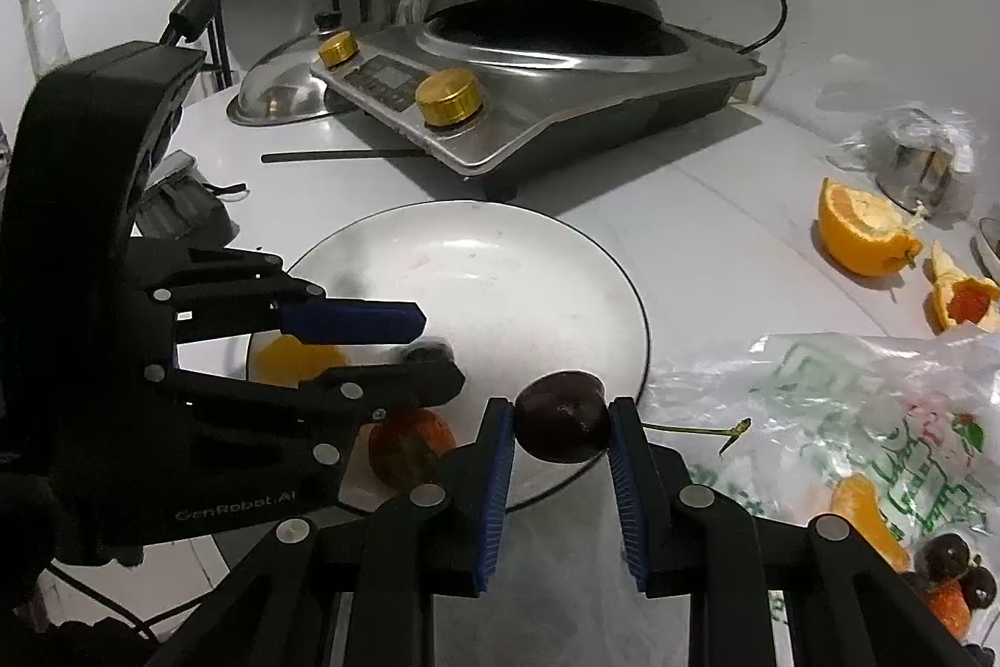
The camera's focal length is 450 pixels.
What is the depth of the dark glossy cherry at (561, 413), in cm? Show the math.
True size ≈ 2.6 cm
Opposite edges: (561, 371), (561, 464)
Apparent size = 464 - 371 = 93 px
Depth = focal length · true size / apparent size = 450 · 2.6 / 93 = 12.6 cm
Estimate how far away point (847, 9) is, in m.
0.39
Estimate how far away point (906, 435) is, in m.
0.17
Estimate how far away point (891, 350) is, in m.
0.15
